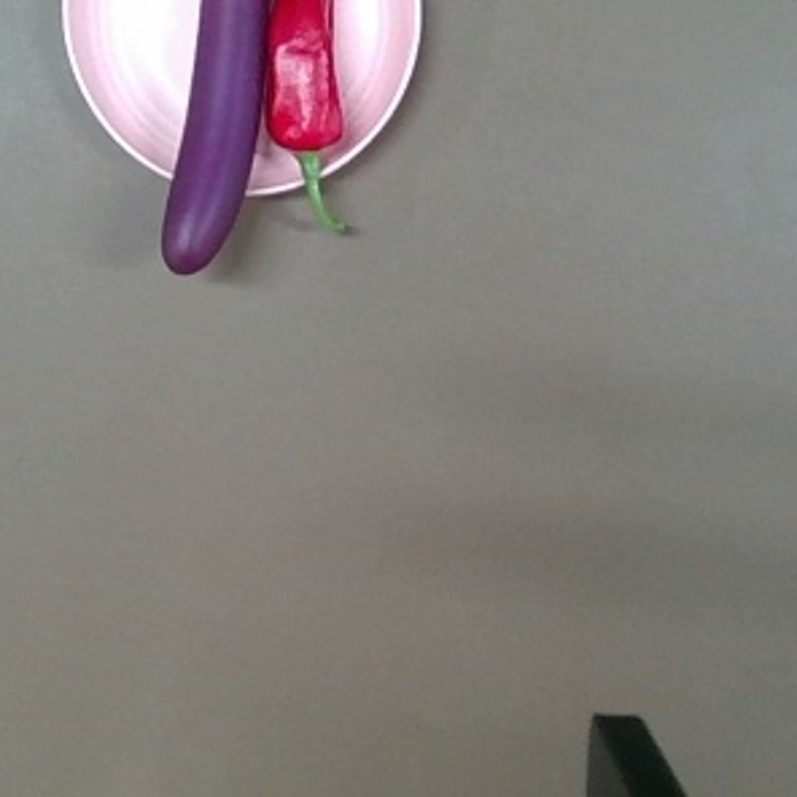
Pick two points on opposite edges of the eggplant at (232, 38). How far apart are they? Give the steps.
True span ≈ 3.7 cm
Edges: (197, 33), (266, 43)
Apparent span = √((266 - 197)² + (43 - 33)²) = 70 px
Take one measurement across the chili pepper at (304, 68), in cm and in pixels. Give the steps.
True span ≈ 3.6 cm
Edges: (269, 70), (336, 68)
Apparent span = √((336 - 269)² + (70 - 68)²) = 67 px
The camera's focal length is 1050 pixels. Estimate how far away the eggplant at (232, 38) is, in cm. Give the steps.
Depth = focal length · true span / apparent span = 1050 · 3.7 / 70 = 55.5 cm
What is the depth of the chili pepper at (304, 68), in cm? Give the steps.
Depth = focal length · true span / apparent span = 1050 · 3.6 / 67 = 56.4 cm
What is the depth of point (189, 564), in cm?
65.1
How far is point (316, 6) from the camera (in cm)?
55.9
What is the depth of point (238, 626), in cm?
65.8
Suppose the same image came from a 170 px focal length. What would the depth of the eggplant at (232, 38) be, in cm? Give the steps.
Depth = focal length · true span / apparent span = 170 · 3.7 / 70 = 9.0 cm
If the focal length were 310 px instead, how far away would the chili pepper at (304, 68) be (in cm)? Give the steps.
Depth = focal length · true span / apparent span = 310 · 3.6 / 67 = 16.7 cm
